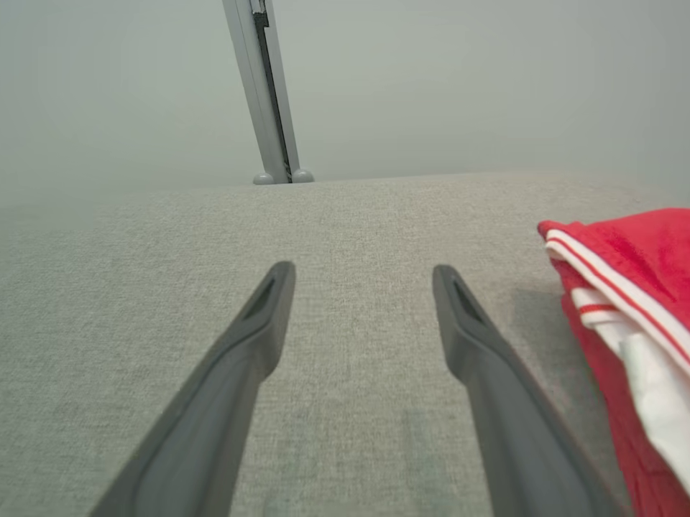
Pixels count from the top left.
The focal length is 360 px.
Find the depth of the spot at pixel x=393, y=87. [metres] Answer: Around 0.559 m
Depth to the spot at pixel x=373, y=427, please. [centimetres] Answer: Around 14.8 cm
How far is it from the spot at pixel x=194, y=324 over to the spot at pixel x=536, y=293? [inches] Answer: Around 7.8 in
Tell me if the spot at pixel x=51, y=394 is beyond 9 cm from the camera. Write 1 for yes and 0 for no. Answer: 1
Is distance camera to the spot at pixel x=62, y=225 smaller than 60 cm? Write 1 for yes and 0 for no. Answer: 1
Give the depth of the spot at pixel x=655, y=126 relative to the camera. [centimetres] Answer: Around 54.5 cm
